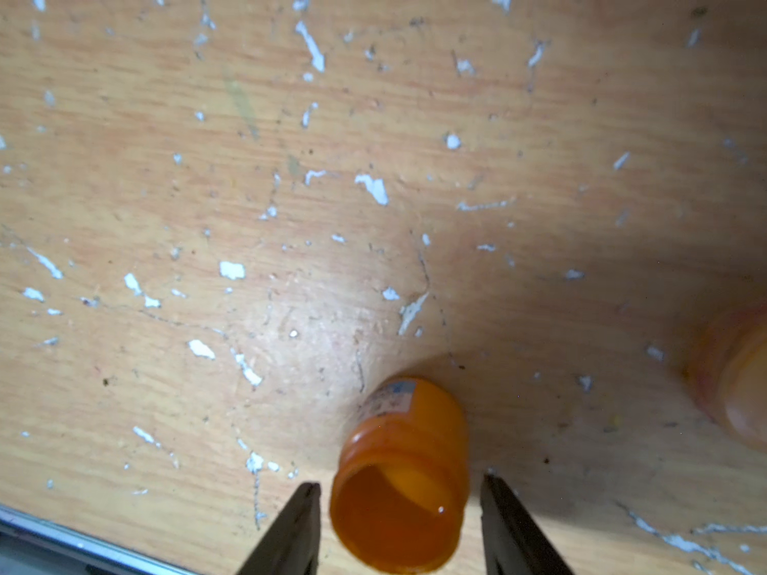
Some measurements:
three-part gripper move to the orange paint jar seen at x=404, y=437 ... 0.2 cm right, 2.6 cm up and 0.4 cm back
